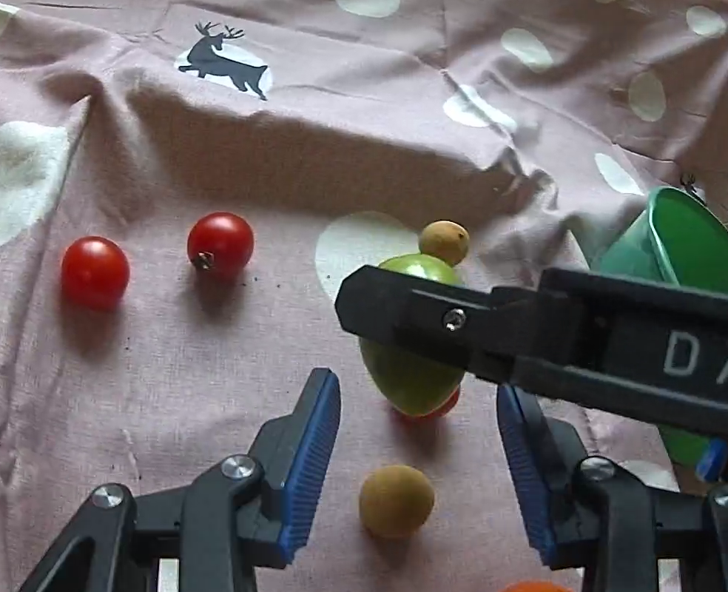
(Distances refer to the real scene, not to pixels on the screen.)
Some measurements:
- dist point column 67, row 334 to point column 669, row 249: 39.3 cm
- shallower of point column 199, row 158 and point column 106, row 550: Point column 106, row 550
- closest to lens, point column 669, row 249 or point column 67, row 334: Point column 67, row 334
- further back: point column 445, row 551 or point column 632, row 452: Point column 632, row 452
